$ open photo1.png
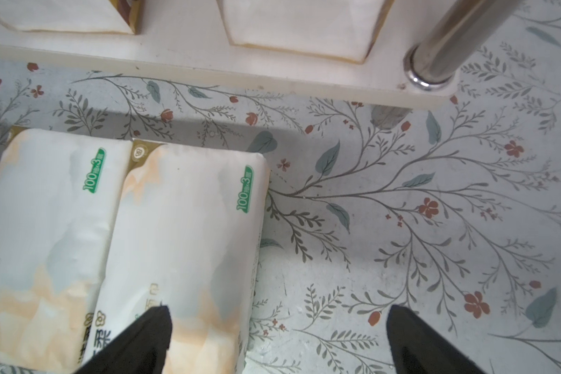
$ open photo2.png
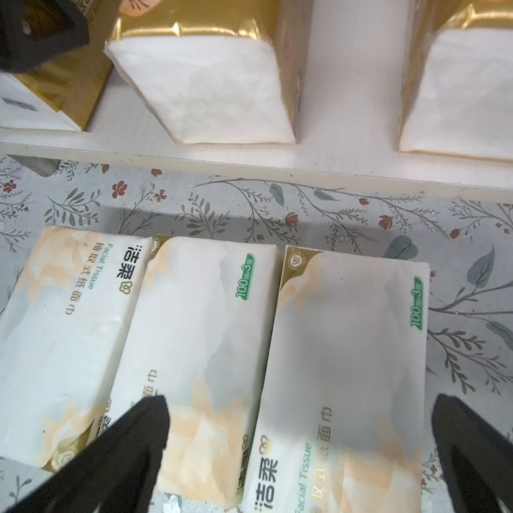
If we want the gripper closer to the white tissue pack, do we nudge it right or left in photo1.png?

Left.

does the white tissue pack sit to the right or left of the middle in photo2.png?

Right.

